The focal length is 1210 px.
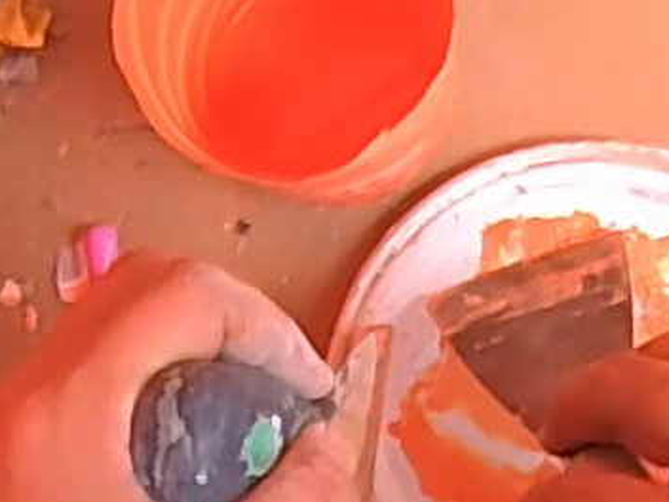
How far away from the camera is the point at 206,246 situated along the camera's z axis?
1.454ft

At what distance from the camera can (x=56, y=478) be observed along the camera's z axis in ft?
0.720

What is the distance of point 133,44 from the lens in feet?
1.064

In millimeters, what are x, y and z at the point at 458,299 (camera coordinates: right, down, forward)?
(43, 17, 415)

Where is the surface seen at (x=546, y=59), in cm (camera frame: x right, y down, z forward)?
(7.6, -6.9, 43.3)

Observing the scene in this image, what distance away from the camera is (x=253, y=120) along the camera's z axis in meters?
0.418

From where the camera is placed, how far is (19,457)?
22.1 cm

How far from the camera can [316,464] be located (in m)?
0.240

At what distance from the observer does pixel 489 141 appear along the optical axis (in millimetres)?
432

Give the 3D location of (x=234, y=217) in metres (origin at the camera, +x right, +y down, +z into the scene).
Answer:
(-0.037, -0.012, 0.442)

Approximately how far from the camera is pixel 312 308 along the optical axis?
17.37 inches

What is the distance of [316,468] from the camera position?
0.238 meters
